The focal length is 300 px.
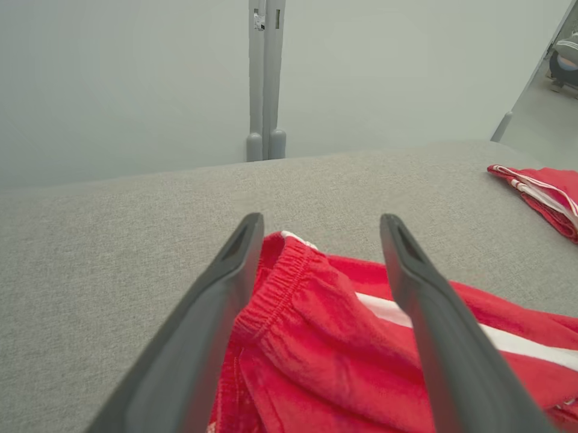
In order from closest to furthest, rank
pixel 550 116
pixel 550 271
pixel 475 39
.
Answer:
pixel 550 271
pixel 475 39
pixel 550 116

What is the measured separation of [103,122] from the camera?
21.89 inches

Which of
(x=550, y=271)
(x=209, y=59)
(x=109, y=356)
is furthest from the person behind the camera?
(x=209, y=59)

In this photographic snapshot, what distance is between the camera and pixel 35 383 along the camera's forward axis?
0.183 meters

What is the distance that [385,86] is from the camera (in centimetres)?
74.5

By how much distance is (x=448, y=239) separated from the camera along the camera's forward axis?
0.303 meters

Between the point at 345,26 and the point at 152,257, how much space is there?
610 millimetres

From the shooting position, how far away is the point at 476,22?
27.93 inches

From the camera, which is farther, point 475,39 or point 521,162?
point 475,39

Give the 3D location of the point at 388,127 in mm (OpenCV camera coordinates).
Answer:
(294, -264, 848)

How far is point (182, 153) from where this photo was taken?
0.657m

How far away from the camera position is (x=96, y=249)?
10.29 inches

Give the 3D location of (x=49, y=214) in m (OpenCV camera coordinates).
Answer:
(-0.230, -0.002, 0.292)

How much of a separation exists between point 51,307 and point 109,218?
9.7 cm

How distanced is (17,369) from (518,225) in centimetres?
48.0

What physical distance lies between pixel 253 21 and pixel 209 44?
0.307 ft

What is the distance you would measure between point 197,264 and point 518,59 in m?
1.146

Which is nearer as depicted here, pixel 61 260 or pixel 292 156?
pixel 61 260

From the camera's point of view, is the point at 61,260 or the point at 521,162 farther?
the point at 521,162

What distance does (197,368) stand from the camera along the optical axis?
64mm

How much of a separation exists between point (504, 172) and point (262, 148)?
0.503 m

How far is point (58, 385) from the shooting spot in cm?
18.4

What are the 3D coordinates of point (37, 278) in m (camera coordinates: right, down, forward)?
(-0.194, 0.048, 0.236)
